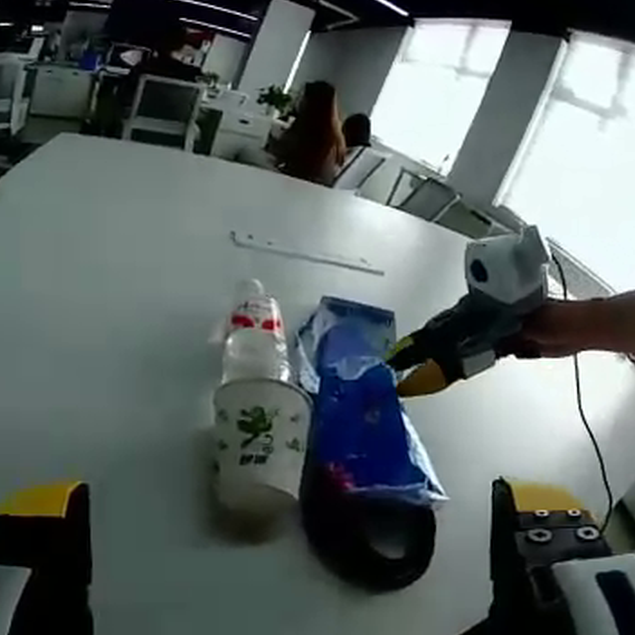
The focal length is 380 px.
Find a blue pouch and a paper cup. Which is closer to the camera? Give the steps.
Blue pouch: at (362, 438), depth ≈ 28.2 cm
Paper cup: at (263, 413), depth ≈ 24.4 cm
Depths: 24.4 < 28.2
Closer: paper cup
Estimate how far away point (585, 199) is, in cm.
197.3
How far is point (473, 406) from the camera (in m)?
0.448
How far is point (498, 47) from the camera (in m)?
2.554
